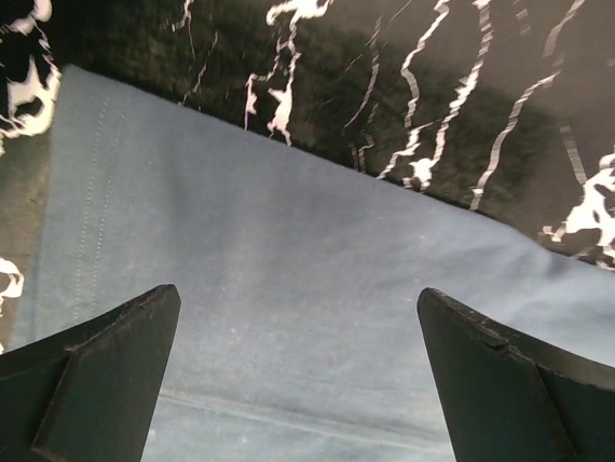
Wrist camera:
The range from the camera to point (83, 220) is 7in.
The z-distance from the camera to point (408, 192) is 7in.
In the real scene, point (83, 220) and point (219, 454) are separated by 5in, point to point.
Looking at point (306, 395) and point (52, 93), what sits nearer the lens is point (52, 93).
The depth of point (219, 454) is 8in.
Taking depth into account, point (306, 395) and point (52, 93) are 7in apart.
